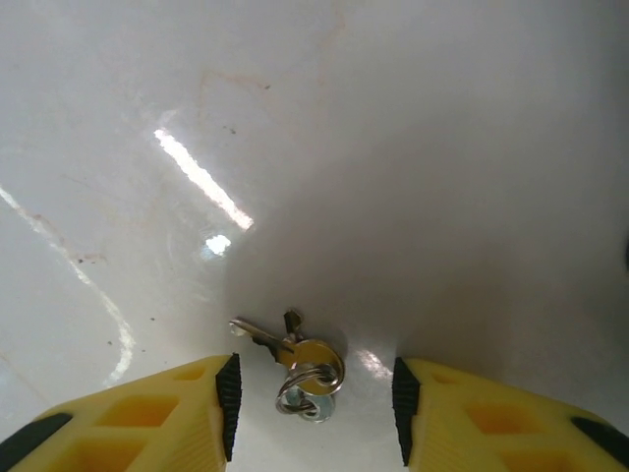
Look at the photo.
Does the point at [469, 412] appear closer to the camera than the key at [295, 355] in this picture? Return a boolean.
True
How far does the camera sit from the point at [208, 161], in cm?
~8.5 centimeters.
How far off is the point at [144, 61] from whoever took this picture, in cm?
~8.1 centimeters.
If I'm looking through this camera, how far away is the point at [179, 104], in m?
~0.082 meters.
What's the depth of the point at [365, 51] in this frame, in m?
~0.073 meters.
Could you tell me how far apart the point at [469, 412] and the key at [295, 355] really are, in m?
~0.040 meters.
